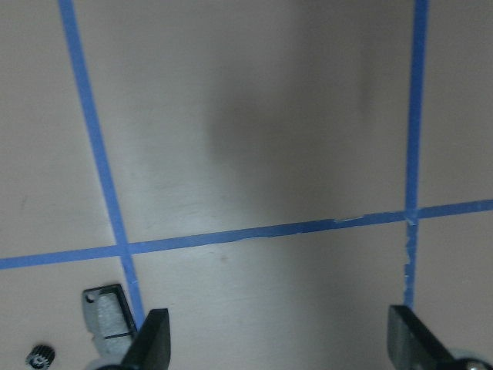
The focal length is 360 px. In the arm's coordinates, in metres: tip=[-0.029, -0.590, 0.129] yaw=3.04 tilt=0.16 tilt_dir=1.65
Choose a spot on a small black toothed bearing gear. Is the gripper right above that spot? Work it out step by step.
Small black toothed bearing gear: pixel (40, 358)
Going straight down, the gripper lands at: (259, 212)
Offset right in the picture ≈ -0.201 m
Offset up in the picture ≈ -0.136 m
Picture right, in the arm's axes = (cos(yaw), sin(yaw)) = (cos(3.04), sin(3.04)) = (-0.995, 0.101)
Picture up, in the arm's axes = (-sin(yaw), cos(yaw)) = (-0.101, -0.995)
Move = offset right * picture right + offset up * picture up = -0.201 * (-0.995, 0.101) + (-0.136) * (-0.101, -0.995) = (0.214, 0.115) m
Goal = tip + move = (-0.029, -0.590) + (0.214, 0.115) = (0.185, -0.475) m
Distance to move = sqrt(0.214^2 + 0.115^2) = 0.243 m
Lined up (within 0.02 m)? 0.243 >= 0.02, so no
